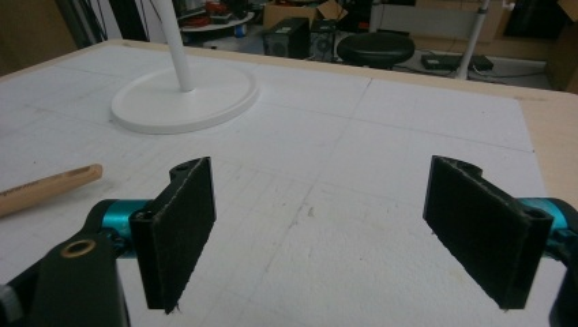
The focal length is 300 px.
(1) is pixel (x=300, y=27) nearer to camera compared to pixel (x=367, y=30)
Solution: yes
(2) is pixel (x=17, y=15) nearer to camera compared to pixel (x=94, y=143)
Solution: no
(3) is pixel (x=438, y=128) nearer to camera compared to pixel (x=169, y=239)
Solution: no
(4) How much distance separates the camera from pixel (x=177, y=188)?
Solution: 3.1 in
